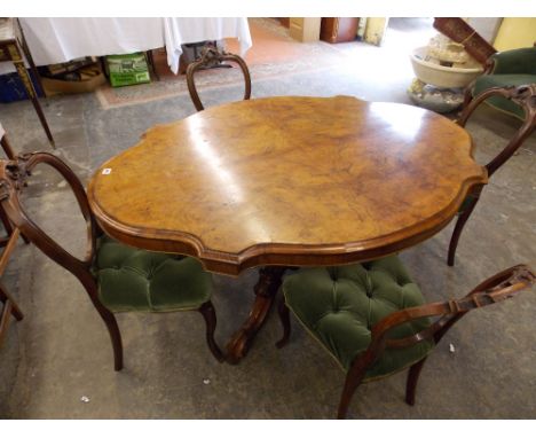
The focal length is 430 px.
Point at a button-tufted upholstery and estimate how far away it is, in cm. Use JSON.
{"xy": [356, 310], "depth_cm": 133.2}
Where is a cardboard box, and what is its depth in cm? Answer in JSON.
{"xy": [76, 86], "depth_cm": 312.7}
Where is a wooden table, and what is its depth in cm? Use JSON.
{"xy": [288, 186], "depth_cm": 135.2}
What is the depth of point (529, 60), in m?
2.636
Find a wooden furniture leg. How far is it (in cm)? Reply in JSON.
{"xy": [29, 87], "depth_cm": 233.8}
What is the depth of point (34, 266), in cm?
187.5
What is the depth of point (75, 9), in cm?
271.9
